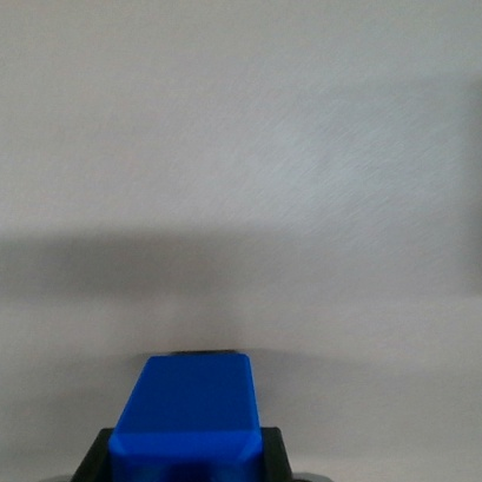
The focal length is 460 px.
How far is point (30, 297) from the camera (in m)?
0.206
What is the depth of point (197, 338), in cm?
20.8
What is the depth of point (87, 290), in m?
0.206
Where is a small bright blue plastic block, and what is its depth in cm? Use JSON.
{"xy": [186, 436], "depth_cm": 13.3}
